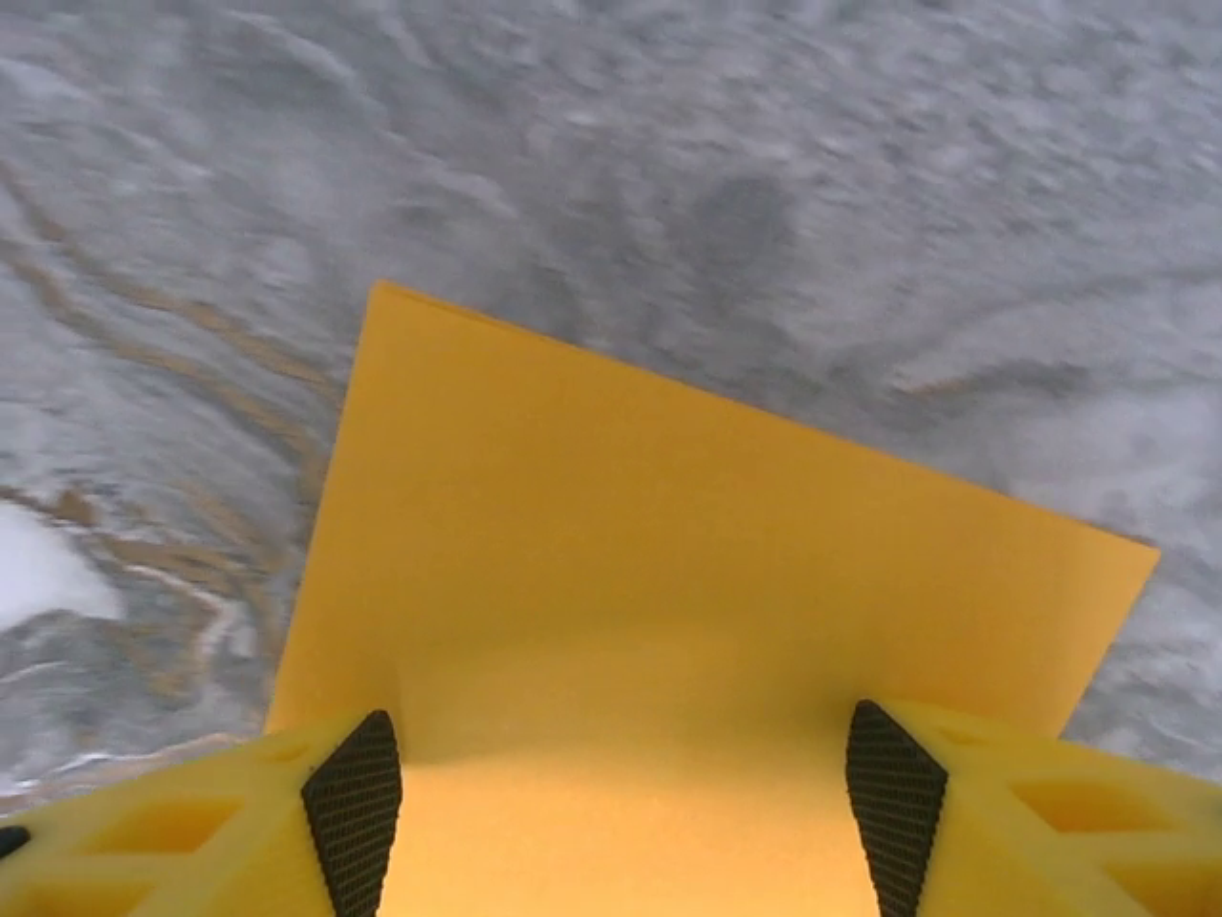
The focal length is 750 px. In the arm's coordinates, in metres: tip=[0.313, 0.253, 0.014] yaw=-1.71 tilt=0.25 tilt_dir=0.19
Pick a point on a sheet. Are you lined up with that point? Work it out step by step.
Sheet: at (707, 554)
Where the gripper would land: (623, 733)
Gap right in the image ≈ 0.011 m
Gap up in the image ≈ 0.025 m
Image right, in the arm's axes = (cos(yaw), sin(yaw)) = (cos(-1.71), sin(-1.71)) = (-0.139, -0.990)
Image up, in the arm's axes = (-sin(yaw), cos(yaw)) = (0.990, -0.139)
Move = gap right · image right + gap up · image up = 0.011 · (-0.139, -0.990) + 0.025 · (0.990, -0.139) = (0.023, -0.014) m
Target = tip + move = (0.313, 0.253) + (0.023, -0.014) = (0.336, 0.239) m
Distance to move = √(0.023² + (-0.014)²) = 0.027 m
Lined up (within 0.02 m)? 0.027 ≥ 0.02, so no
